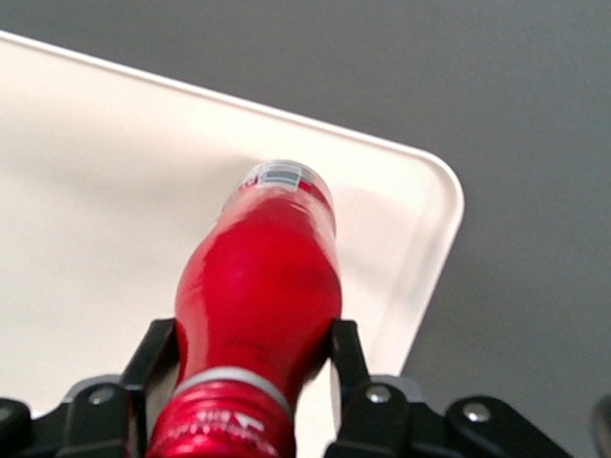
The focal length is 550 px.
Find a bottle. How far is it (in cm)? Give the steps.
Position in the image: (258, 294)
Edge pixels: (175, 320), (324, 348)
Span in pixels = sqrt((324 - 175)^2 + (348 - 320)^2) = 152 px
Actual span ≈ 3.8 cm
Depth = focal length * actual span / span in pixels = 550 * 3.8 / 152 = 13.8 cm
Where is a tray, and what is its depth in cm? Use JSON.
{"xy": [7, 232], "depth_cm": 34.1}
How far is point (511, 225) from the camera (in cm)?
33.6
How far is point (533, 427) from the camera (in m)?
0.095
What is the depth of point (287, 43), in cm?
31.1
